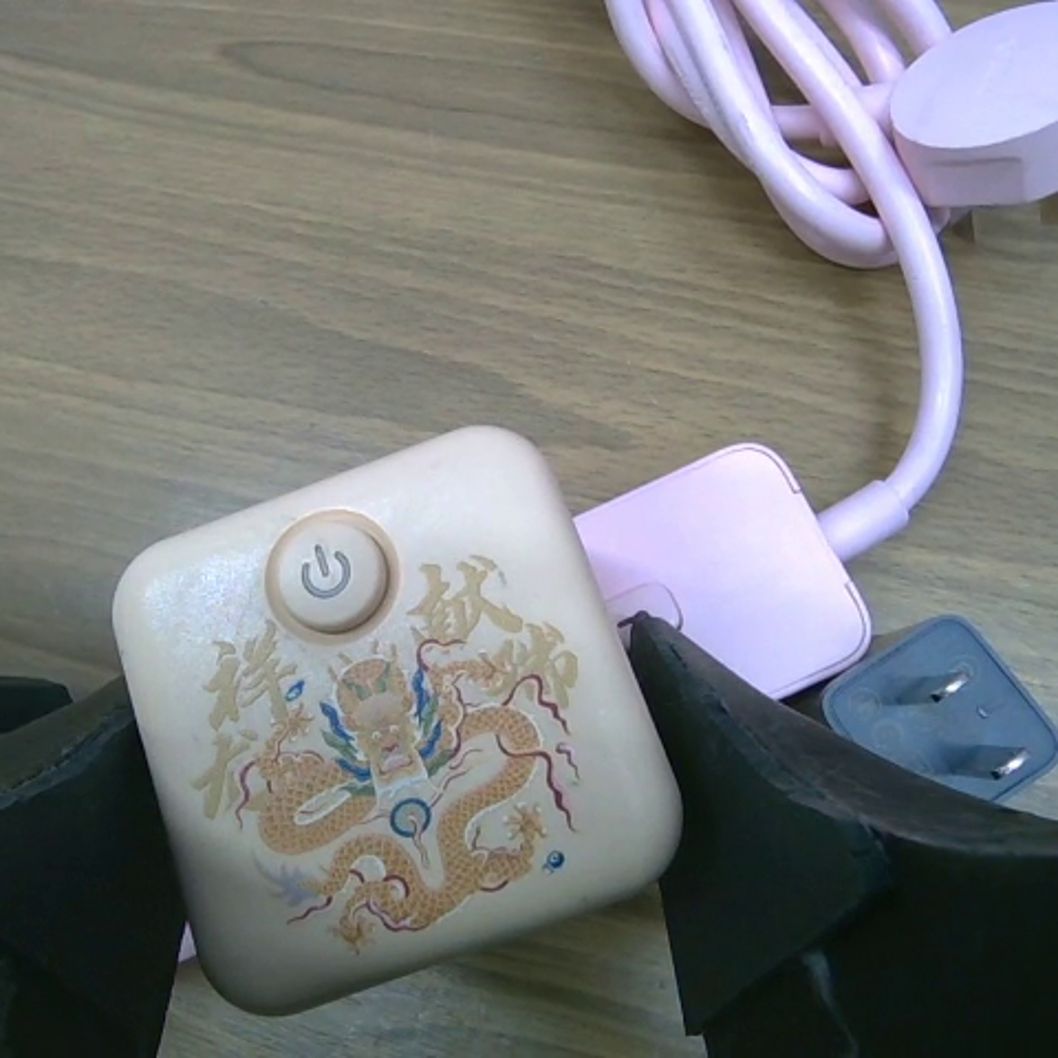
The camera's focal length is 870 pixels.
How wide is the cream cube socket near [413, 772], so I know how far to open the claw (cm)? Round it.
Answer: roughly 6 cm
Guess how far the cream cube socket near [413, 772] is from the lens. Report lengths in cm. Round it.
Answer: That's 10 cm.
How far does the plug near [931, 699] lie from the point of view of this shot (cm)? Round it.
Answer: About 15 cm.
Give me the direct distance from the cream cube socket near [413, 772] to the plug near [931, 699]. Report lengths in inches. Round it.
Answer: Just about 4 in.
